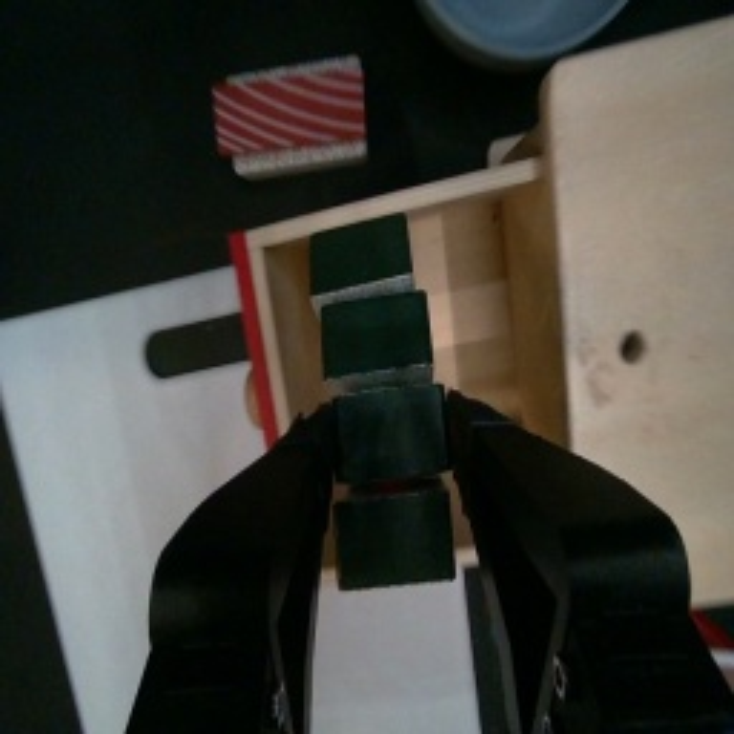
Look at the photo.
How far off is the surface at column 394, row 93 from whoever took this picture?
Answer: 25.1 centimetres
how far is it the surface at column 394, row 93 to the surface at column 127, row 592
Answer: 28.5 centimetres
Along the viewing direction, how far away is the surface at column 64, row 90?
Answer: 25.9 centimetres
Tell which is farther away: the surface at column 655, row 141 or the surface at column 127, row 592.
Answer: the surface at column 127, row 592
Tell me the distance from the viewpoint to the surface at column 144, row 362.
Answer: 27.3 centimetres
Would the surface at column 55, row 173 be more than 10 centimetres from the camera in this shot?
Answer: yes
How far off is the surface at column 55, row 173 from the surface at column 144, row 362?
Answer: 9.8 centimetres
